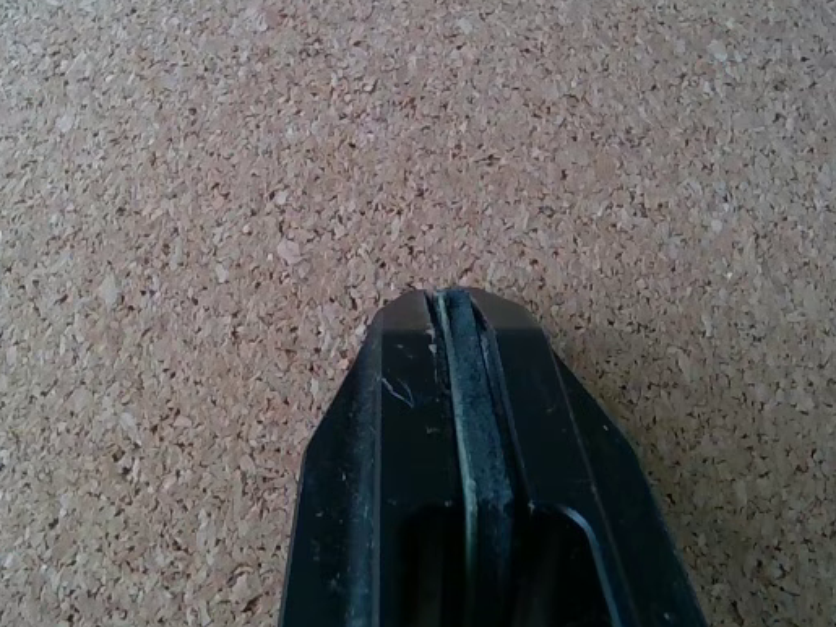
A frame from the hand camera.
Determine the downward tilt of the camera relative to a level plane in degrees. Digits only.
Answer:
74
